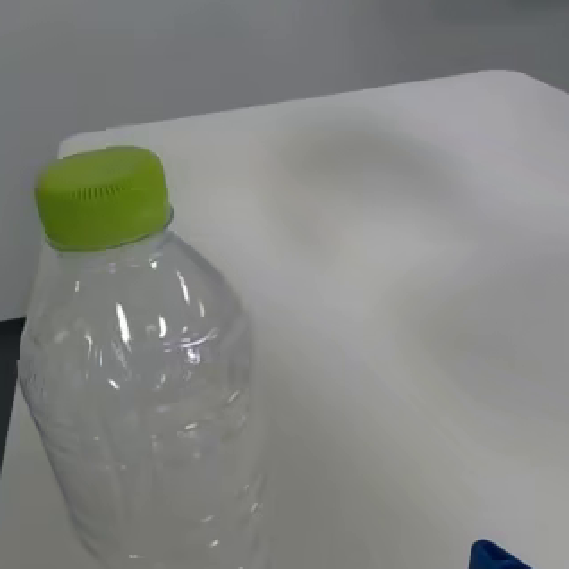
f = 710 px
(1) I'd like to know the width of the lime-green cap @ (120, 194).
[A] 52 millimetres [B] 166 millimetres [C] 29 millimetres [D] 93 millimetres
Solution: [C]
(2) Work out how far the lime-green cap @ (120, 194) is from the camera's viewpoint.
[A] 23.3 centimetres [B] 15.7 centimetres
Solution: [B]
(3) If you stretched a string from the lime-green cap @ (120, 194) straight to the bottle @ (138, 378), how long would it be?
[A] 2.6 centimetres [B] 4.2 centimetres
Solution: [B]
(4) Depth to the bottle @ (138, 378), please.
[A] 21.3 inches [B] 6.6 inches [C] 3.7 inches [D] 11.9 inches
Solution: [B]
